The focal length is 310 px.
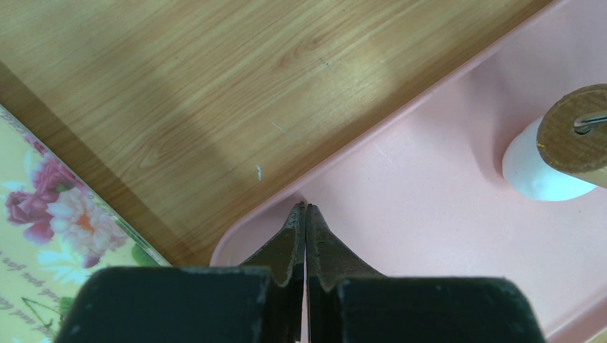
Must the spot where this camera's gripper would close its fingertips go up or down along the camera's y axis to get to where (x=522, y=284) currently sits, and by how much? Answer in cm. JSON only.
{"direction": "down", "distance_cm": 5.6}

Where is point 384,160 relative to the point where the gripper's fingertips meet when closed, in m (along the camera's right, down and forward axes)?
(0.039, -0.024, 0.006)

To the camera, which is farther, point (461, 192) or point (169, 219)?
point (461, 192)

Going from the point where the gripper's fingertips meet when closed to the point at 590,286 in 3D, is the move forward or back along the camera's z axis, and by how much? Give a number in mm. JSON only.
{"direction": "forward", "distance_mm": 68}

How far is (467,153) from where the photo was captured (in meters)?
0.164

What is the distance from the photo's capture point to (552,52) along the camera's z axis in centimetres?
15.8

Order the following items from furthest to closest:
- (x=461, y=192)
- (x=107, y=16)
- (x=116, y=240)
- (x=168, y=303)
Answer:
(x=461, y=192), (x=116, y=240), (x=107, y=16), (x=168, y=303)

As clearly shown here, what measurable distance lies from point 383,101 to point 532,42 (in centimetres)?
8.3

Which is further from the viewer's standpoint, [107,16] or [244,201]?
[244,201]

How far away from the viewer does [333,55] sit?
13.7 centimetres

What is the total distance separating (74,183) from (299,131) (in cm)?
9.8

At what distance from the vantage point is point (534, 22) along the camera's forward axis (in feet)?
0.489

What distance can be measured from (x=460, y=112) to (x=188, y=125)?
0.131 m

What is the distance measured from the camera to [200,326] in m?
0.031

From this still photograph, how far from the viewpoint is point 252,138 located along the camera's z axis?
0.140 m

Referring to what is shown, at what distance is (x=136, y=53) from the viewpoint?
12.1 centimetres

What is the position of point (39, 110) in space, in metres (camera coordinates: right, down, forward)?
(-0.106, -0.025, 0.120)

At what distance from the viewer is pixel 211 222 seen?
0.483ft

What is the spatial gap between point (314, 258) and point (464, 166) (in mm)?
119

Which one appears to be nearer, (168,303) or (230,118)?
(168,303)

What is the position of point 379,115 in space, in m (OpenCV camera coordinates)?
(0.034, -0.029, 0.150)

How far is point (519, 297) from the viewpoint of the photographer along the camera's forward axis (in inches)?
1.32

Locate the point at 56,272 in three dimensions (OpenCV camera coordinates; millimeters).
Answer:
(-113, 44, 137)

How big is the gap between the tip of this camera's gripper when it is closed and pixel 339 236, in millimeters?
27

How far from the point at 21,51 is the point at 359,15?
13.3cm

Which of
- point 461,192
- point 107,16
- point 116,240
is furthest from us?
point 461,192

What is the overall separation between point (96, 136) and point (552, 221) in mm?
253
